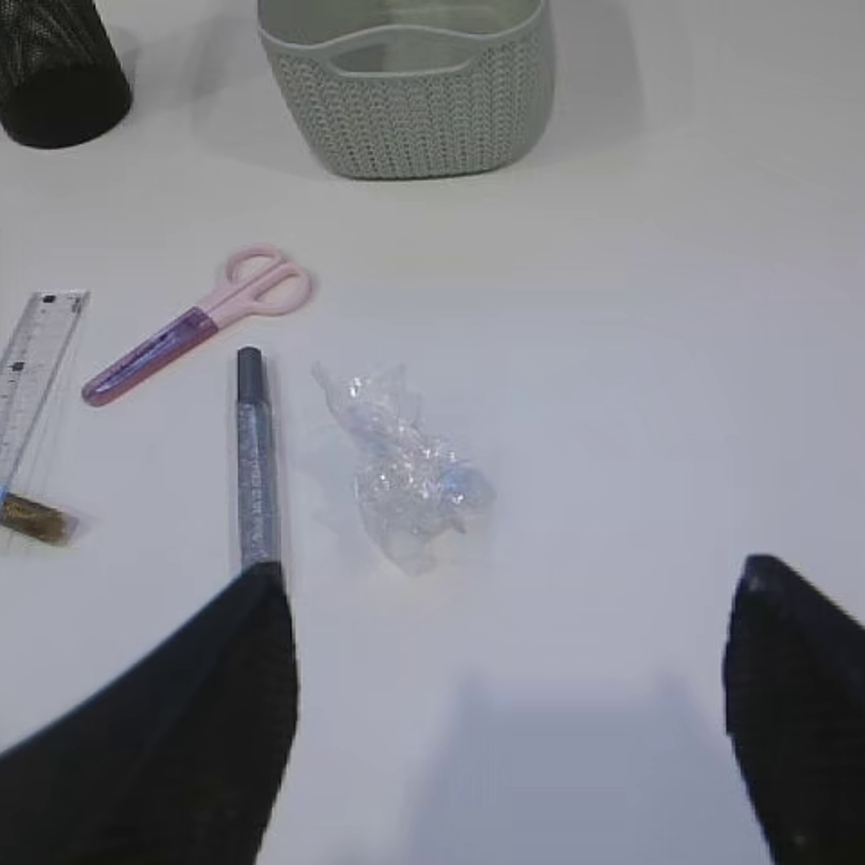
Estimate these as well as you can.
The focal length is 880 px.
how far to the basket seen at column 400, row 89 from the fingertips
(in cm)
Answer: 38.0
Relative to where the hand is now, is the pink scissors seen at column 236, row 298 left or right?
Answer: left
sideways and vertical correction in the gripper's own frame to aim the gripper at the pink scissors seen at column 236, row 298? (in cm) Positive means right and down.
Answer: -13.2, 6.8
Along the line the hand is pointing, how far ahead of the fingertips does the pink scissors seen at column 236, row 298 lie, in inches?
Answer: 13.3
